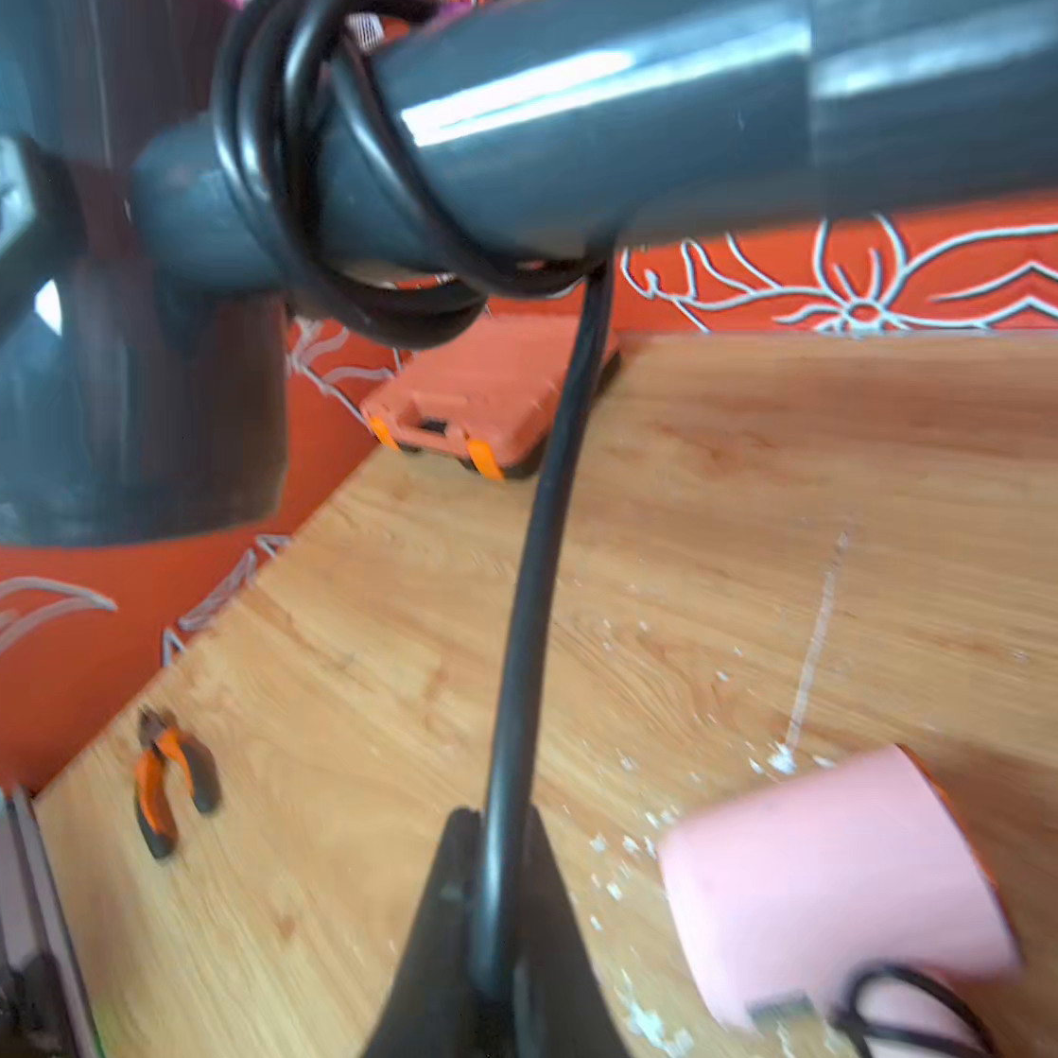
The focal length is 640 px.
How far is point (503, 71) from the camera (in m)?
0.079
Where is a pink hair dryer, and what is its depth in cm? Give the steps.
Pixel: (833, 901)
Edge pixels: (697, 984), (992, 885)
Span in the image = sqrt((992 - 697)**2 + (984 - 885)**2) = 311 px
Real span ~ 10.9 cm
Distance from the camera = focal length * real span / span in the image = 640 * 10.9 / 311 = 22.4 cm
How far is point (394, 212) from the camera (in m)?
0.090
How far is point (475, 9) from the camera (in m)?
0.084
